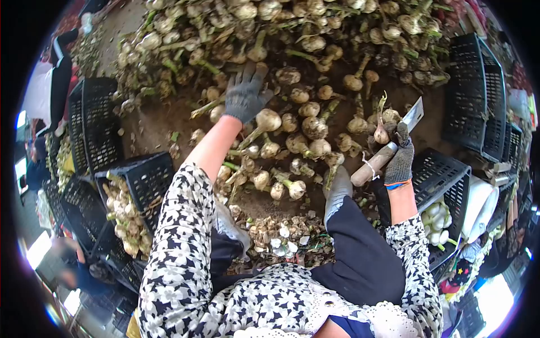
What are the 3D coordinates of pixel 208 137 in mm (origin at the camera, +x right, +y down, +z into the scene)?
(-130, -58, 285)

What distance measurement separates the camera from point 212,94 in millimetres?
419

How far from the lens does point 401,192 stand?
285 mm

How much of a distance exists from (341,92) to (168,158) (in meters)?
0.636

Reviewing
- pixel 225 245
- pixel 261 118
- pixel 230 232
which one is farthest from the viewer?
pixel 230 232

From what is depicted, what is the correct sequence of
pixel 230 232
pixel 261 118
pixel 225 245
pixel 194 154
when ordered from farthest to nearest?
1. pixel 230 232
2. pixel 225 245
3. pixel 261 118
4. pixel 194 154

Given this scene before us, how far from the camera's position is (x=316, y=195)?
0.568 metres

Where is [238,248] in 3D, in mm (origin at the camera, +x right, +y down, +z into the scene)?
(-148, 269, 539)

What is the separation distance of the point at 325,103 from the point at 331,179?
8.73 inches

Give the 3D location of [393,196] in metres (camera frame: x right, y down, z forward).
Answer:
(0.231, 0.055, 0.301)

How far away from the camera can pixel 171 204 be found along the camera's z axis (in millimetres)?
196

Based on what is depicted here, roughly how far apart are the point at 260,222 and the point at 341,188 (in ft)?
1.006

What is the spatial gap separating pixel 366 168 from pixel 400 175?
0.077 meters

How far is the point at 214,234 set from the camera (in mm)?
510

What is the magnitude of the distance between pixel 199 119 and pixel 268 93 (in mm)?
283

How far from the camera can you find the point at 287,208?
58.7 cm

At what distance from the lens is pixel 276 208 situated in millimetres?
599

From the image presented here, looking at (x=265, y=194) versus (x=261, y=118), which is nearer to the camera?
(x=261, y=118)

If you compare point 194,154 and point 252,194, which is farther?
point 252,194

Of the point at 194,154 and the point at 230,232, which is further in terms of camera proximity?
the point at 230,232

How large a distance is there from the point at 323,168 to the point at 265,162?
0.182 metres

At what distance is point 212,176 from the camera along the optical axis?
0.266 meters

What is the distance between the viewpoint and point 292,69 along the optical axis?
39.3 cm
